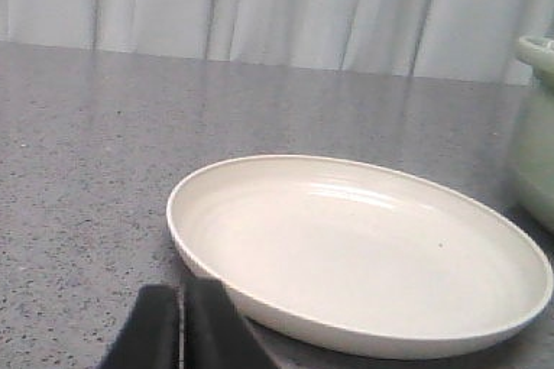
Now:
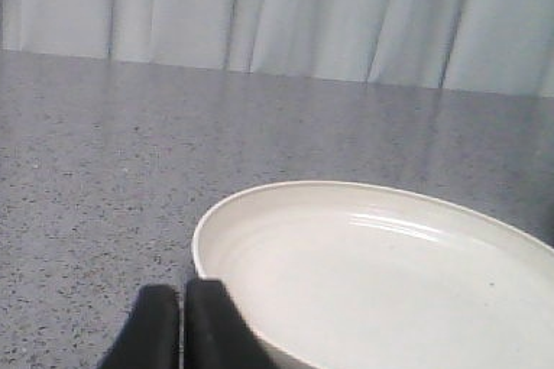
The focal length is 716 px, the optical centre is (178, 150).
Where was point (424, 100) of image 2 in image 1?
[394, 87]
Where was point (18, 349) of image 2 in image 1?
[7, 299]
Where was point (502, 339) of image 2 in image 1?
[444, 289]
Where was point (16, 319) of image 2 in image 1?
[6, 275]
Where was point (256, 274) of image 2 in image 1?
[225, 236]
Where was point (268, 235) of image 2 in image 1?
[237, 202]
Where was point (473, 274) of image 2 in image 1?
[423, 235]
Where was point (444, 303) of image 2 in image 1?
[395, 259]
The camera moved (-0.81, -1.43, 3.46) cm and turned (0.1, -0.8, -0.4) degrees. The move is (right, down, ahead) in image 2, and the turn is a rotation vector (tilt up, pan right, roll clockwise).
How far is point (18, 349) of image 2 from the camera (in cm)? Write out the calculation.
Same point in image 1: (7, 299)
Lens distortion: small
Corrected for the turn = (7, 299) rotated by (-0.1, 0.8, 0.4) degrees = (16, 299)
Disparity in y = 299 − 349 = -50 px
Pixels from centre = 299 − 150 = 149 px
Depth = (focal length × move down − pixels from centre × move ahead) ÷ disparity = (716 × (-1.43) − 149 × 3.46) ÷ (-50) = (-1023.88 − 515.54) ÷ (-50) = -1539.42 ÷ (-50) = 30.8 cm
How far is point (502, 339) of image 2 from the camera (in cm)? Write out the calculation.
Same point in image 1: (444, 289)
Lens distortion: small
Corrected for the turn = (444, 289) rotated by (-0.1, 0.8, 0.4) degrees = (455, 293)
Disparity in x = 455 − 502 = -47 px
Pixels from centre = 455 − 178 = 277 px
Depth = (focal length × move right − pixels from centre × move ahead) ÷ disparity = (716 × (-0.81) − 277 × 3.46) ÷ (-47) = (-579.96 − 958.42) ÷ (-47) = -1538.38 ÷ (-47) = 32.7 cm
